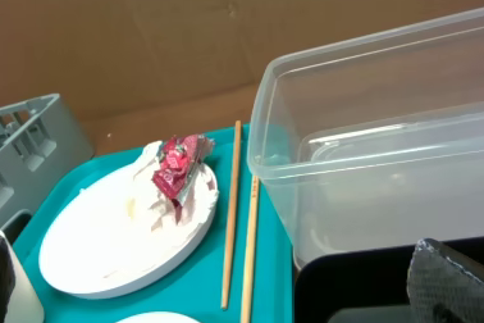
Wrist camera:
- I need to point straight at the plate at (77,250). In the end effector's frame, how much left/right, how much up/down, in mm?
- 131 millimeters left, 225 millimeters down
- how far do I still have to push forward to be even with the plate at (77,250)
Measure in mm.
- about 238 millimeters
